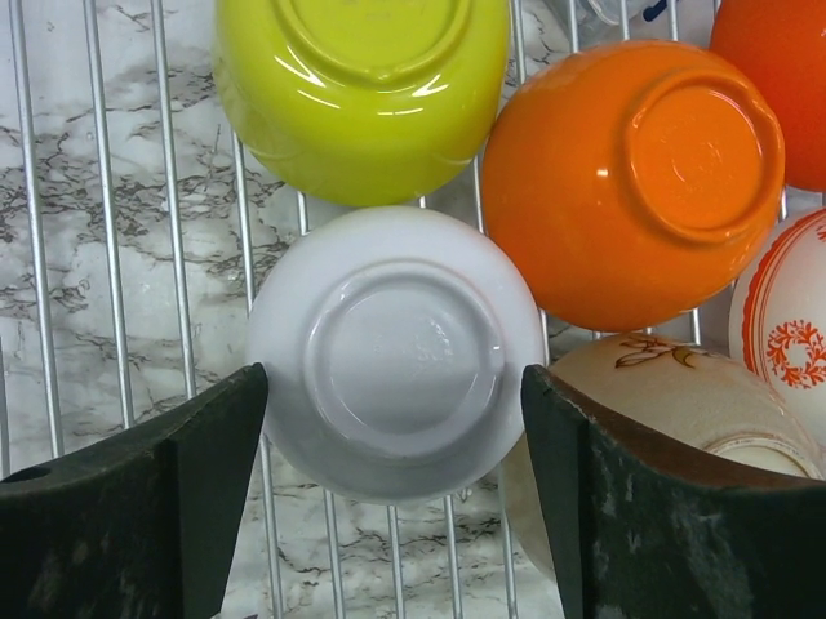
> To get to the glossy orange bowl at [633, 167] in this view, which way must the small white bowl at [394, 335] slide, left or right?
[1] left [2] right
2
> In the wrist camera image, does the round lime-yellow bowl at [363, 99] need to be moved right or left to be at the glossy orange bowl at [633, 167]?
[1] right [2] left
1
> which way does the beige bowl at [684, 390] need to move to get to the small white bowl at [394, 335]? left or right?
[1] left [2] right
1
> Estimate the width of the small white bowl at [394, 335]: is it below 0.037m?
[1] No [2] Yes
1
> With respect to the picture, does the small white bowl at [394, 335] head down or up to reach the round lime-yellow bowl at [363, 99]?
[1] down [2] up
2
> quick one: in the image, would the small white bowl at [394, 335] go down or up to get to the glossy orange bowl at [633, 167]?
[1] up [2] down
1
> Looking from the beige bowl at [684, 390] in the image, is the round lime-yellow bowl at [363, 99] up or down?
[1] up [2] down
1
